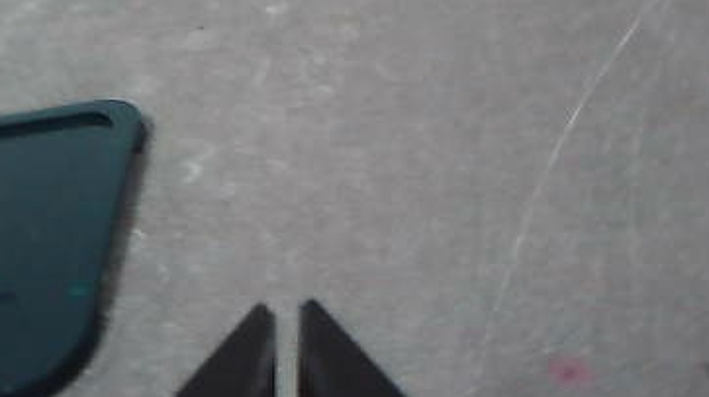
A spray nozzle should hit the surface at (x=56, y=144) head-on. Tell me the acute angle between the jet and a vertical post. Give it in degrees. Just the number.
1
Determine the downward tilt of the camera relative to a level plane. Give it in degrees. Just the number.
40
